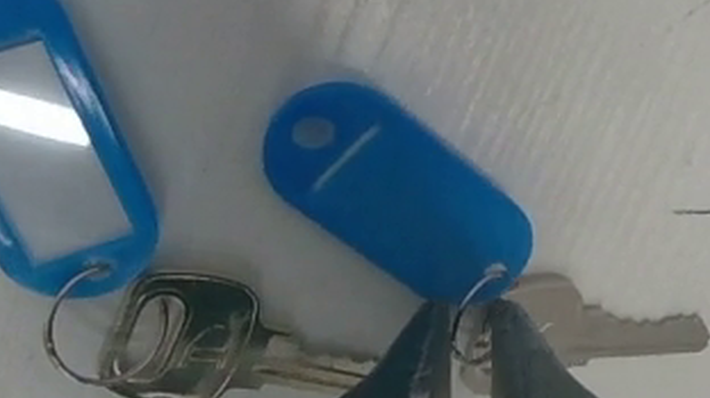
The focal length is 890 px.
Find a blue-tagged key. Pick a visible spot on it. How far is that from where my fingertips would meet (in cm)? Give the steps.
Where the fingertips would meet: pixel (467, 321), depth ≈ 14.9 cm
Blue-tagged key: pixel (349, 158), depth ≈ 13.4 cm
Forward = object depth - fingertip depth = 13.4 - 14.9 = -1.5 cm
Right of the fingertips ≈ -1.8 cm
Down from the fingertips ≈ -2.6 cm
Distance = sqrt(forward^2 + right^2 + down^2) = sqrt((-1.5)^2 + (-1.8)^2 + (-2.6)^2) = 3.5 cm
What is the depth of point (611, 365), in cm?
17.5
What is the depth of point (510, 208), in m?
0.149
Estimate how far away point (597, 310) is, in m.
0.168
